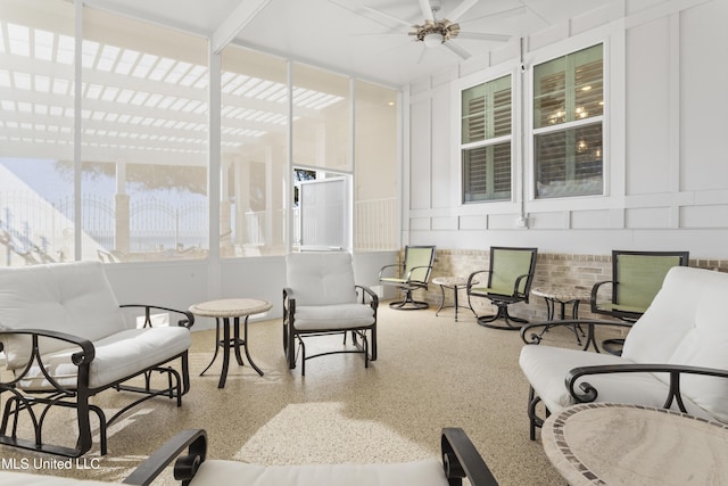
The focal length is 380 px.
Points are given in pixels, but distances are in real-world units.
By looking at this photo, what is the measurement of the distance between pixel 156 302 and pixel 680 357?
4.75m

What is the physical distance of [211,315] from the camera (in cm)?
285

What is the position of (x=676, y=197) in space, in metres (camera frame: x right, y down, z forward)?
(3.25, -0.47, 3.93)

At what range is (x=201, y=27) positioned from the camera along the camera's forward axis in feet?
15.4

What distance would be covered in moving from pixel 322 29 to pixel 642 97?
3.86 m

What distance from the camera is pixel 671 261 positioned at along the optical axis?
12.3 ft

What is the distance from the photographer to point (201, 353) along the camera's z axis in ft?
12.3

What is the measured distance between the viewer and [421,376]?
3.14 meters

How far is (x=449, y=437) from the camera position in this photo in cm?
113

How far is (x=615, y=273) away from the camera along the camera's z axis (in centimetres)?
411

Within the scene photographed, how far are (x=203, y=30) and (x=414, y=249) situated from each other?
4.31 metres

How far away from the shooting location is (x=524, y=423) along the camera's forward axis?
230cm

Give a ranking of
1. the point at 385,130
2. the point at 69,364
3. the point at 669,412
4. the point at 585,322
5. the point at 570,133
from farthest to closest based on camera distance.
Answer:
the point at 385,130 > the point at 570,133 > the point at 585,322 > the point at 69,364 > the point at 669,412

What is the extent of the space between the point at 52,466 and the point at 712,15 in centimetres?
628

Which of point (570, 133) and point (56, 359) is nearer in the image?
point (56, 359)

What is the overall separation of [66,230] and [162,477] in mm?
3243

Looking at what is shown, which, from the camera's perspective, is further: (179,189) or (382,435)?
(179,189)

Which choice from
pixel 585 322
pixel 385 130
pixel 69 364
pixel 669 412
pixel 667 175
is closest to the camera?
pixel 669 412

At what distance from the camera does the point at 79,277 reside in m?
2.57

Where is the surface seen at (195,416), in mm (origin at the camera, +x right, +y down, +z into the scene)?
(-1083, 1108, 2416)

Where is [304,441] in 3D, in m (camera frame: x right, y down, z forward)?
(-0.34, 1.12, 2.13)

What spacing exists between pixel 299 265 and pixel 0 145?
9.97 feet

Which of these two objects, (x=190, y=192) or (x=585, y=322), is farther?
(x=190, y=192)
